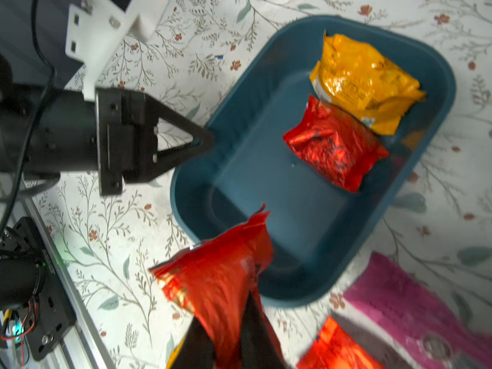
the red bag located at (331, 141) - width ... 7.9cm
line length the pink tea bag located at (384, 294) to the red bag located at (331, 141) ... 13.1cm
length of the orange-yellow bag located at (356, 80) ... 9.4cm
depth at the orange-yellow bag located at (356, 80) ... 19.7cm
